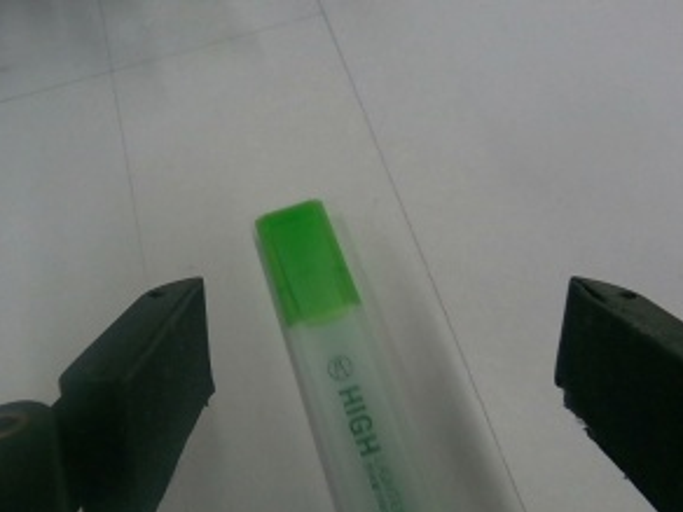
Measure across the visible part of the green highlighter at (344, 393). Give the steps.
True span ≈ 2.2 cm
Endpoints: (308, 407), (383, 379)
Span in pixels = √((383 - 308)² + (407 - 379)²) = 80 px
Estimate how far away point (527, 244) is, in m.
0.17
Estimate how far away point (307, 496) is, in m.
0.14
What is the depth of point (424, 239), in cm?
17.2
